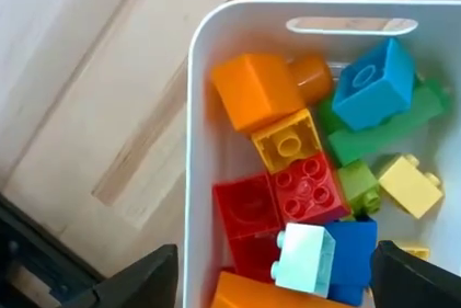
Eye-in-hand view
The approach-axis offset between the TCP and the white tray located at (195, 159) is 6.2 cm.
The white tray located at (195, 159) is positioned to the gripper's left.
